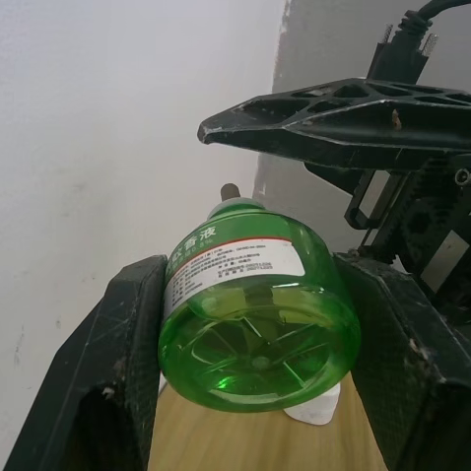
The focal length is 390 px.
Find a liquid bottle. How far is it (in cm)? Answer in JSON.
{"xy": [253, 314], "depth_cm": 7.0}
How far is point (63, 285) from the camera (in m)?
0.29
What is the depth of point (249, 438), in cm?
38.1
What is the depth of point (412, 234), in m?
0.12
